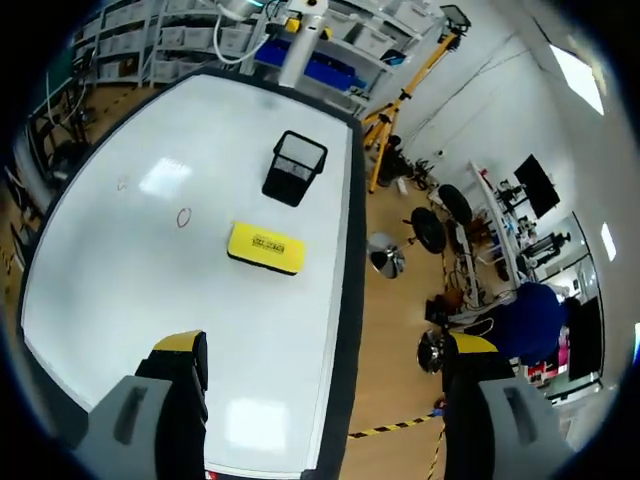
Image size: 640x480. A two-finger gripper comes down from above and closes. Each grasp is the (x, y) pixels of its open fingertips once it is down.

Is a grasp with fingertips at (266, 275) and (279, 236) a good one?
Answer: Yes

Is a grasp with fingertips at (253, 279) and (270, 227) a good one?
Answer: Yes

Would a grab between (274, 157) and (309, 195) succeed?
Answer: No

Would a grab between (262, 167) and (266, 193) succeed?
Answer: No

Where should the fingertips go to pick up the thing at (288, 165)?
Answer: [[263, 165], [317, 185]]

